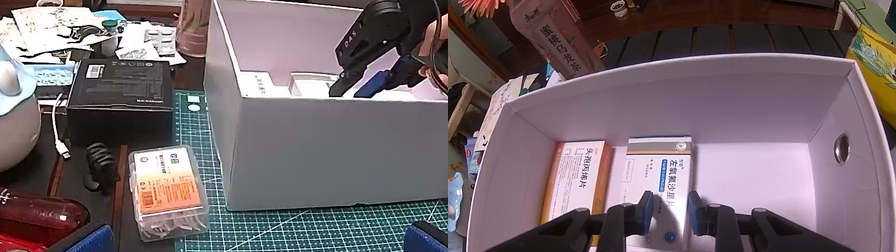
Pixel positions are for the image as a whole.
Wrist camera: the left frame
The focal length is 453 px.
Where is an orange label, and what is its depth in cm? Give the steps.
Pixel: (168, 191)
Endpoints: (136, 184), (194, 176)
Apparent size = sqrt((194 - 136)**2 + (184 - 176)**2) = 59 px
Physical size ~ 4.6 cm
Depth = focal length * physical size / apparent size = 453 * 4.6 / 59 = 35.3 cm
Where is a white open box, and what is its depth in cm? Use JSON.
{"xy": [359, 150], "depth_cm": 35.5}
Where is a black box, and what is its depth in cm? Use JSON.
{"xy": [122, 96], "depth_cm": 40.7}
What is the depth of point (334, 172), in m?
0.362
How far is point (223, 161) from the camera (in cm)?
37.6
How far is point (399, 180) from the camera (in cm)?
38.5
